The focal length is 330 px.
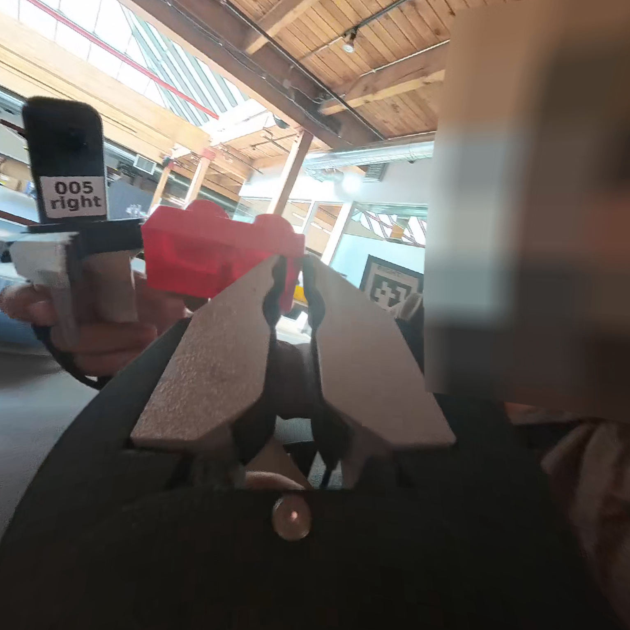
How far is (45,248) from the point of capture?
12.7cm

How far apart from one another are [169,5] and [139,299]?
4587 millimetres

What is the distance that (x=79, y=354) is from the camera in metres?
0.209

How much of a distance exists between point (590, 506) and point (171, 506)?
39.6 centimetres

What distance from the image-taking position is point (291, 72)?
3.964m

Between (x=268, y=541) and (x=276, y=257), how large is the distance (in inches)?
3.55

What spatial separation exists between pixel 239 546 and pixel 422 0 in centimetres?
376.6

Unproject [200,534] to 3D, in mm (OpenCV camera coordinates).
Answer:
(-17, 31, 50)

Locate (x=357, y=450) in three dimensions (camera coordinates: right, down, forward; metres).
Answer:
(0.008, 0.027, 0.072)

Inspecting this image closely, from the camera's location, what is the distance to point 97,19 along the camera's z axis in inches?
155.81

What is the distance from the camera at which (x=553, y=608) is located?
0.047 metres

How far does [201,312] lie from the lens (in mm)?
96

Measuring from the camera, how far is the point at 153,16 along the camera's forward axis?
307.3cm

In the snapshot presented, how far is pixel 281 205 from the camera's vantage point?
4797mm

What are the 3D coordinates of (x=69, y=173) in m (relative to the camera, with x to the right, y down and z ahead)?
(-0.175, -0.101, 0.215)

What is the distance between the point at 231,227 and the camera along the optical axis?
0.134 meters

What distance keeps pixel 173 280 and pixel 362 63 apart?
14.734ft
